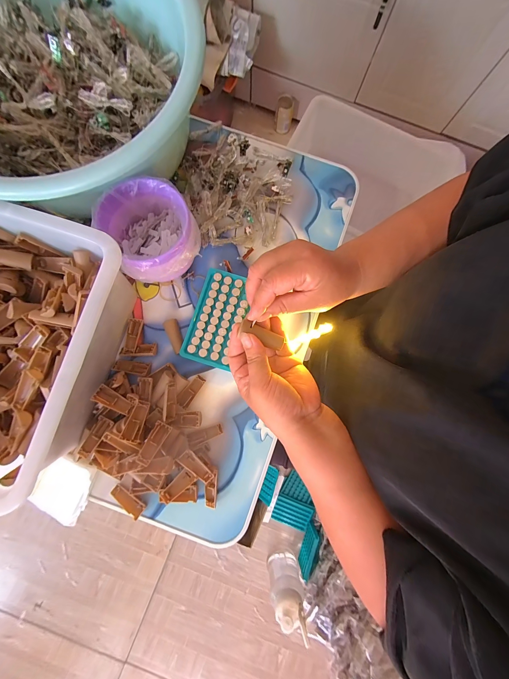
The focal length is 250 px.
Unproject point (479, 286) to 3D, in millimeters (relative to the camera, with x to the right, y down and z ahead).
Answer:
(173, -40, 192)

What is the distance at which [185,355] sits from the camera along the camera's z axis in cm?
34.3

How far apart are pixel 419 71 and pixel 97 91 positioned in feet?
3.08

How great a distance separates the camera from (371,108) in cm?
86.3

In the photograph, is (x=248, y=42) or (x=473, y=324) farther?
(x=248, y=42)

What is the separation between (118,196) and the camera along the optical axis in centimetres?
30.2

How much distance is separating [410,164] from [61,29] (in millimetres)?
703

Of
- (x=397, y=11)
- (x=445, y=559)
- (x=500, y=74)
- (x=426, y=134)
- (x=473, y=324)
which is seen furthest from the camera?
(x=426, y=134)

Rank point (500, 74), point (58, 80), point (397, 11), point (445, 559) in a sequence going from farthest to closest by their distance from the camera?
point (500, 74)
point (397, 11)
point (58, 80)
point (445, 559)

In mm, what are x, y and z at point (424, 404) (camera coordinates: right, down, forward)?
(129, 49, 189)

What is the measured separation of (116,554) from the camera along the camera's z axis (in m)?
0.80

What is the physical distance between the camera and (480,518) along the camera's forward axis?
15.0cm

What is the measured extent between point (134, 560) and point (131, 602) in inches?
4.36

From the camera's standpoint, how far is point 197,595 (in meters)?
0.80

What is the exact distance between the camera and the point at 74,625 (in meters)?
0.76

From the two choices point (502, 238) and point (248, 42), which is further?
point (248, 42)

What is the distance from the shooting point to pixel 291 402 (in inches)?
9.46

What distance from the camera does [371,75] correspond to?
78.2 cm

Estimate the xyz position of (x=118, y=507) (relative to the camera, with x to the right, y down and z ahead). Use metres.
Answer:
(-0.180, 0.223, 0.331)

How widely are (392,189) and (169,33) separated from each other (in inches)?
23.54

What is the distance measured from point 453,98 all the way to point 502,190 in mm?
970

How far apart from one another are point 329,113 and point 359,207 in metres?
0.24
